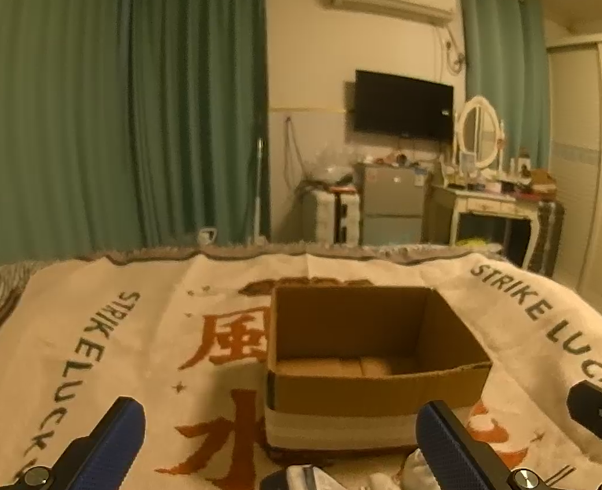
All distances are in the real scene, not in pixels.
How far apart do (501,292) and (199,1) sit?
8.263ft

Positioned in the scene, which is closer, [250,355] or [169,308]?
[250,355]

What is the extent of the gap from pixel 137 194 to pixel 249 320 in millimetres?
2030

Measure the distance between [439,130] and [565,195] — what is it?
1149 millimetres

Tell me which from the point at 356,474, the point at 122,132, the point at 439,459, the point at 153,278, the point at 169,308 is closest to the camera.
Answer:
the point at 439,459

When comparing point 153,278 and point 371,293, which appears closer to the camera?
point 371,293

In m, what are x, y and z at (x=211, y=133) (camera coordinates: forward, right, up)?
(2.251, -0.573, 0.755)

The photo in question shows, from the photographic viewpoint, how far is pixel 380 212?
2.10m

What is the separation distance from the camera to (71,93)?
132.7 centimetres

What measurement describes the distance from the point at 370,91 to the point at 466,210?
977 mm

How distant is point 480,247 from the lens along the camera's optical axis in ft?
7.36

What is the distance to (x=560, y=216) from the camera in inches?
84.44

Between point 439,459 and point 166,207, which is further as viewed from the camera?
point 166,207

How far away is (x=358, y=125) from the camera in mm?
2269

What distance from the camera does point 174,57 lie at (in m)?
2.09

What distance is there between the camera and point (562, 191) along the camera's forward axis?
88.80 inches

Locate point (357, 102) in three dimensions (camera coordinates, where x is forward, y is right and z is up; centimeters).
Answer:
(221.2, 37.4, 94.9)

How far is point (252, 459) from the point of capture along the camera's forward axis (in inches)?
12.04

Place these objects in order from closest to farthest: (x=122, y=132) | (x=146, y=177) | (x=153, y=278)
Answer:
(x=153, y=278), (x=122, y=132), (x=146, y=177)

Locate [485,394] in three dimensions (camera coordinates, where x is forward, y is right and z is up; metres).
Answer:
(0.393, 0.246, -0.183)

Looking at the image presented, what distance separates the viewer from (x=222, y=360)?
466 mm

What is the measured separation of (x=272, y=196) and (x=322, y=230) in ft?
1.73

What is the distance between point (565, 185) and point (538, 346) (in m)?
2.58
